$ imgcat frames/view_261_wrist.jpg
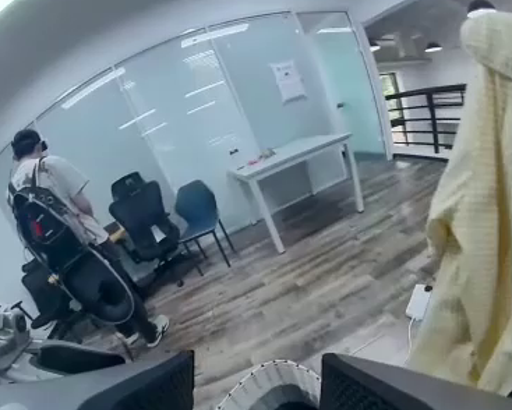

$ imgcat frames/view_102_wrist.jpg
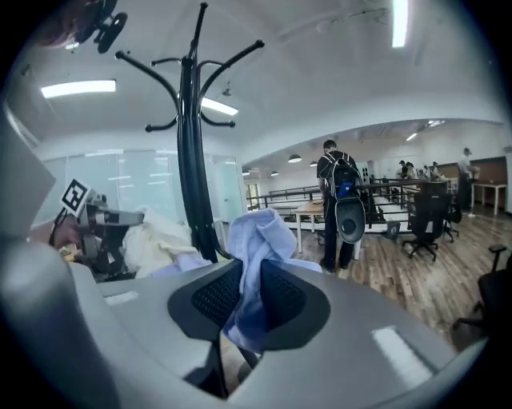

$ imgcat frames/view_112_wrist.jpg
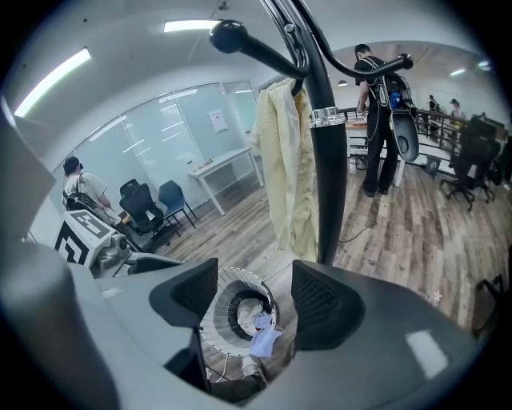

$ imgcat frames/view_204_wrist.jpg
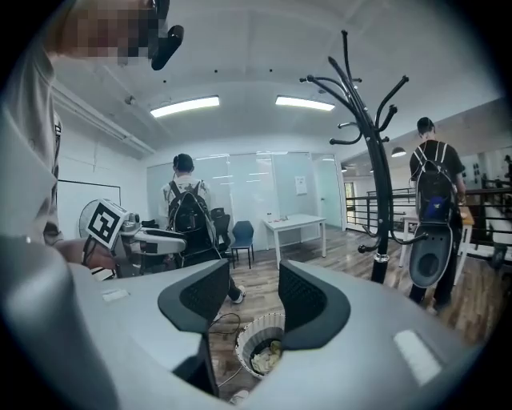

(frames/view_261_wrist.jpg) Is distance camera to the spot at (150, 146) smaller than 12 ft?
yes
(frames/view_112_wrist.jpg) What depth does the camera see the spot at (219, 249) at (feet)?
The depth is 4.2 ft.
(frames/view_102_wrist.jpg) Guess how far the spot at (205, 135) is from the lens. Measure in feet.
The spot at (205, 135) sits about 9.2 ft away.
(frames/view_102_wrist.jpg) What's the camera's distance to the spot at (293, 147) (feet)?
8.7 ft, roughly.
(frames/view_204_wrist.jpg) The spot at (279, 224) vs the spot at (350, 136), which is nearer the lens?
It looks like the spot at (279, 224) is nearer.
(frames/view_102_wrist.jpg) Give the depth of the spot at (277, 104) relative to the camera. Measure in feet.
Estimated at 8.3 ft.
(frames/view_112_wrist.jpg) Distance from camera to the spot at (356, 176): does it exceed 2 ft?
yes
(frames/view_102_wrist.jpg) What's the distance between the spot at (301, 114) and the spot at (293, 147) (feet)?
Somewhere around 2.6 ft.
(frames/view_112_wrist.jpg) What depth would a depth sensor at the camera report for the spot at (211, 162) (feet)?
That's 6.3 ft.
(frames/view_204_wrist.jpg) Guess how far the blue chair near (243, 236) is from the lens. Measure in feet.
I'd estimate 7.6 ft.
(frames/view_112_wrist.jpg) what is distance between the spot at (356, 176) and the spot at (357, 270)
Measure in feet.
I'd say 4.7 ft.
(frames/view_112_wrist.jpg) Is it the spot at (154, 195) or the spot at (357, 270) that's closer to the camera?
That would be the spot at (357, 270).
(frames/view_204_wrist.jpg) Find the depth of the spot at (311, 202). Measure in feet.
Somewhere near 9.6 ft.
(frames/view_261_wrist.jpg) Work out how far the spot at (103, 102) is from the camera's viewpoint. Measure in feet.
6.4 ft, roughly.
